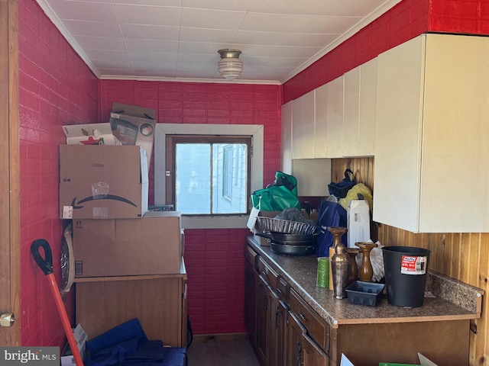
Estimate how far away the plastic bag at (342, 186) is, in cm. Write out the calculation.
Edges: (330, 195), (354, 174)
Real size ≈ 21.9 cm
Size in pixels = √((354 - 330)² + (195 - 174)²) = 32 px
Focal length ≈ 450 px
Depth = focal length · real size / size in pixels = 450 · 21.9 / 32 = 308.0 cm
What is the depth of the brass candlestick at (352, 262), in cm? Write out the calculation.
Edges: (352, 247), (352, 281)
Real size ≈ 17.5 cm
Size in pixels = 281 - 247 = 34 px
Depth = focal length · real size / size in pixels = 450 · 17.5 / 34 = 231.6 cm
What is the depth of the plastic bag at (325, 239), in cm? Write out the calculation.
Edges: (328, 200), (325, 256)
Real size ≈ 38.7 cm
Size in pixels = √((328 - 325)² + (256 - 200)²) = 56 px
Depth = focal length · real size / size in pixels = 450 · 38.7 / 56 = 311.0 cm
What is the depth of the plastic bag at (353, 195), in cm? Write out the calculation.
Edges: (338, 200), (372, 200)
Real size ≈ 22.1 cm
Size in pixels = 372 - 338 = 34 px
Depth = focal length · real size / size in pixels = 450 · 22.1 / 34 = 292.5 cm
